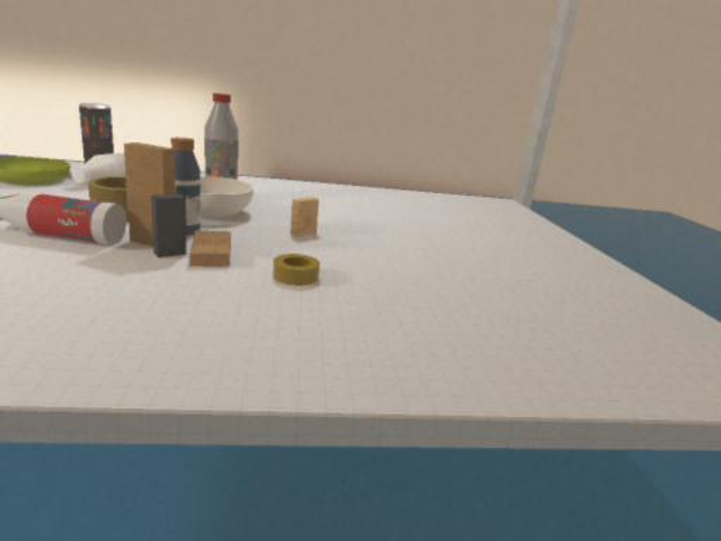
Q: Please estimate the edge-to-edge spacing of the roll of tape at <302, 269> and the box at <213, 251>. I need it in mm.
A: 53
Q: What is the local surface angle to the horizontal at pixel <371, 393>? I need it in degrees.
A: 0
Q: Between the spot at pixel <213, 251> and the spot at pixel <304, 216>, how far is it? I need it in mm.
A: 180
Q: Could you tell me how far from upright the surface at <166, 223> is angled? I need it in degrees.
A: 0
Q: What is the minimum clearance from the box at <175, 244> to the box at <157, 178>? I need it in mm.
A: 9
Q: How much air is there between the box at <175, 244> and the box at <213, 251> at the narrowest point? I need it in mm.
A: 7
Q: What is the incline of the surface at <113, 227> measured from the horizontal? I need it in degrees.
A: 90
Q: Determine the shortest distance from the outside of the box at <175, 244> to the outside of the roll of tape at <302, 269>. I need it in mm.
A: 118
